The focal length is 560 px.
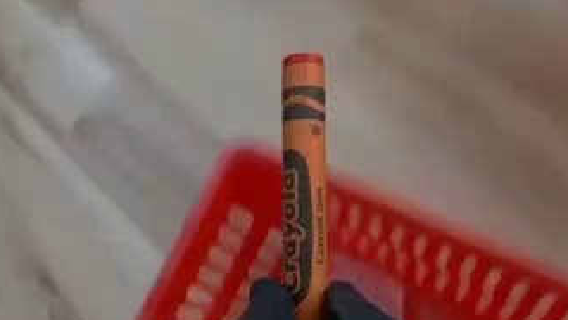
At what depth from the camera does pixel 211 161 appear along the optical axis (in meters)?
0.24

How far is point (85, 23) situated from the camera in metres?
0.28

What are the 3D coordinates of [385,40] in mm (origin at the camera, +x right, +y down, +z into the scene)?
(40, -47, 229)

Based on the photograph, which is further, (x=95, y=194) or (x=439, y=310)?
(x=95, y=194)

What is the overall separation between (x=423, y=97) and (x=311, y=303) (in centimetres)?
14.0

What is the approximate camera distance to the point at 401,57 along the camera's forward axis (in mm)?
224

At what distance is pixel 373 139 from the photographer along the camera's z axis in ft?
0.71

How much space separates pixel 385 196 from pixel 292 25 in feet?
0.28

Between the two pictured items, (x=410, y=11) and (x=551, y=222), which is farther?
(x=410, y=11)

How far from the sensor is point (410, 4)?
0.23 metres

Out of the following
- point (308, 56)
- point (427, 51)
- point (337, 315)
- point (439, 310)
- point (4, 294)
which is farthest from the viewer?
point (4, 294)

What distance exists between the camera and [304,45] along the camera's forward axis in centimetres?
24.0

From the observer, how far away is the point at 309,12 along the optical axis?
0.24 metres

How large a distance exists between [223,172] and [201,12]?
12.1 cm

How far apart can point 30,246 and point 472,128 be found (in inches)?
7.80

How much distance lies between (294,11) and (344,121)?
2.27 inches

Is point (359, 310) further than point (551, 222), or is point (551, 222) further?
point (551, 222)

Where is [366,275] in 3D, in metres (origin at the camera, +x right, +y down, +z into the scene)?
(0.030, 0.042, 0.198)

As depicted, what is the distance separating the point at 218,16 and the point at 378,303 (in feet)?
0.48

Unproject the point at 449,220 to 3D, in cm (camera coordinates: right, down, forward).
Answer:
(5.9, 2.2, 19.8)

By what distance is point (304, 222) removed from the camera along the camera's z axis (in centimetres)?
9.9

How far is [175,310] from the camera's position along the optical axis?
0.17 meters

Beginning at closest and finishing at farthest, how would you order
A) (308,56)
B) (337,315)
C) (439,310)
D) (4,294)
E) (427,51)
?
(337,315), (308,56), (439,310), (427,51), (4,294)
